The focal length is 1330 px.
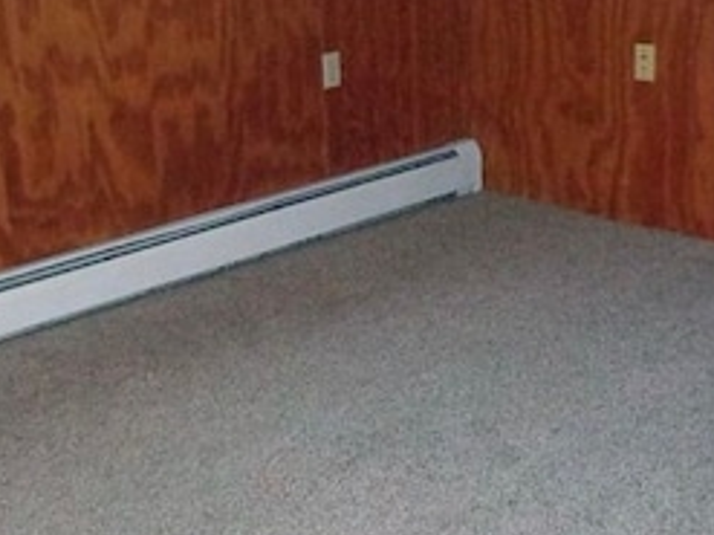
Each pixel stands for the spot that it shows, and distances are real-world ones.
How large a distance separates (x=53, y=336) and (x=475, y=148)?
1607 millimetres

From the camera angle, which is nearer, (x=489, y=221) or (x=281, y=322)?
(x=281, y=322)

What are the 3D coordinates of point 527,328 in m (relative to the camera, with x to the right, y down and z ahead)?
(0.39, 0.14, 3.13)

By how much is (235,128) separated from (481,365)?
1076 millimetres

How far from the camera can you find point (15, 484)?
246 cm

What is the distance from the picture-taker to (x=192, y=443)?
260 centimetres

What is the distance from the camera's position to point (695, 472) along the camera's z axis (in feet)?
8.06

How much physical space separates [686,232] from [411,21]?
3.31 feet

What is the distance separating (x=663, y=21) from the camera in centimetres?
368

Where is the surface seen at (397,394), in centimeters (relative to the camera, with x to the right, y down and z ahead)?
(8, 26, 280)

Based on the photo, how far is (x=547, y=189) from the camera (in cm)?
409

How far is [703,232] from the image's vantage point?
12.3 ft

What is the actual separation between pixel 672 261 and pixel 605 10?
0.76m

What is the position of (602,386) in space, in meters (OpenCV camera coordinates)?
(0.51, 0.24, 2.82)

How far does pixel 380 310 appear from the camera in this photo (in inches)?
129

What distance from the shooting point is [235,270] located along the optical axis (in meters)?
3.59

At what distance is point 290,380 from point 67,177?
0.83 m

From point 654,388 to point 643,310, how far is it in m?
0.46

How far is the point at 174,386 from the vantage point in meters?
2.87
